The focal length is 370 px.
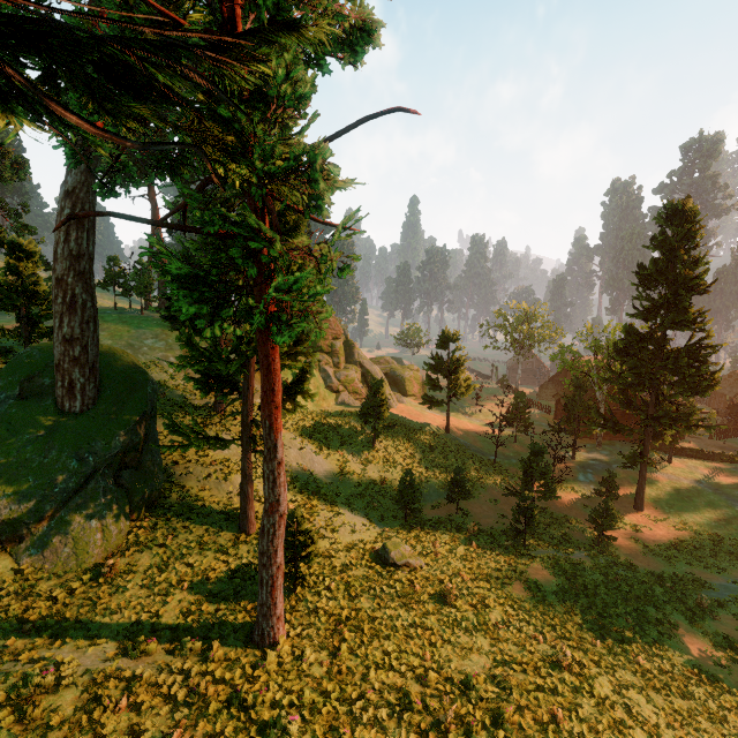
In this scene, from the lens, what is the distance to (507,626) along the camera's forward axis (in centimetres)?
1538

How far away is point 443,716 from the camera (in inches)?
385

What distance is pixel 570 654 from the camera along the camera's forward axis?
517 inches

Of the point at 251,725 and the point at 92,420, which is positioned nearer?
the point at 251,725

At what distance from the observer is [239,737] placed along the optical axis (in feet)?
28.1

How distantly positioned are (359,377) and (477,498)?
21.1m

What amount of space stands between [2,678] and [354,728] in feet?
27.9

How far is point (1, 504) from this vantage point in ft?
41.3

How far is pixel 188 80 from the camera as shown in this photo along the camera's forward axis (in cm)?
640

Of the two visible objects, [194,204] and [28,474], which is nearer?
[194,204]

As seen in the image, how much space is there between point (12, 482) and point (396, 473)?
22.8 meters

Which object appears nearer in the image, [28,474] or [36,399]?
[28,474]

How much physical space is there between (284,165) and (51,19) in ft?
11.6

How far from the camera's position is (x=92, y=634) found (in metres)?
11.0

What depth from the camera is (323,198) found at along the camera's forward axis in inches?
283

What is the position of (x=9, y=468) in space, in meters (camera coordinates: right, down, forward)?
(-12.90, 3.58, 13.25)

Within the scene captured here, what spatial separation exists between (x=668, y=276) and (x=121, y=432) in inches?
1427

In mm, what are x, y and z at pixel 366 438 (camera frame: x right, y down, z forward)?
(-262, 6345, 33562)

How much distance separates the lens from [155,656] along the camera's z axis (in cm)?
1079

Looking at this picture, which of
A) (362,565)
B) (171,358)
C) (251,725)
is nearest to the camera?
(251,725)

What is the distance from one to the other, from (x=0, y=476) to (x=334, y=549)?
1366cm

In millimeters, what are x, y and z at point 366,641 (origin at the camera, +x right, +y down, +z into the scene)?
(-100, 9446, 12781)

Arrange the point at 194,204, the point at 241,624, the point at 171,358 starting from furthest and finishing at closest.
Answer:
1. the point at 171,358
2. the point at 241,624
3. the point at 194,204
